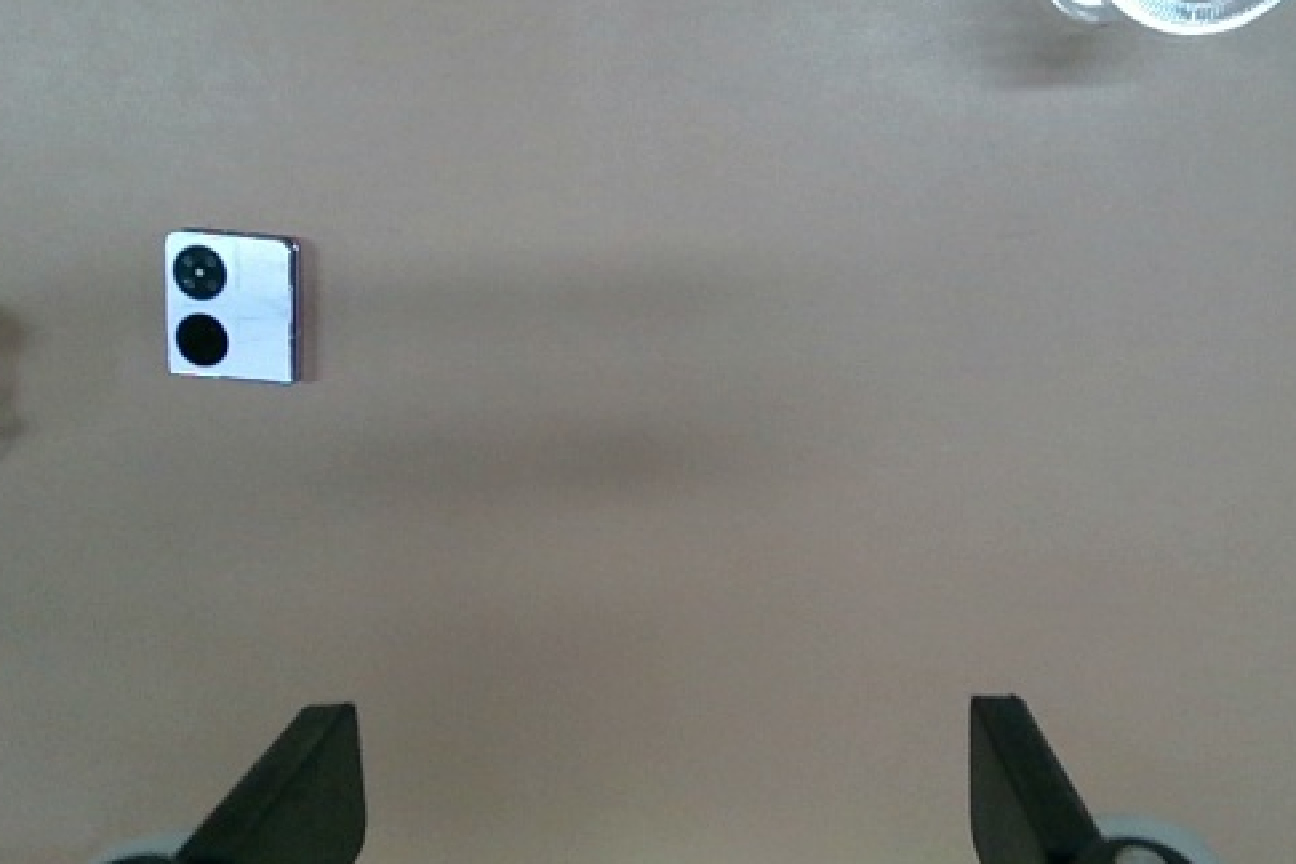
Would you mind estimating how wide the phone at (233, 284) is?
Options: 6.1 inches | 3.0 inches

3.0 inches

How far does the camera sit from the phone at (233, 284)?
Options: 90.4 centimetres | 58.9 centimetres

58.9 centimetres

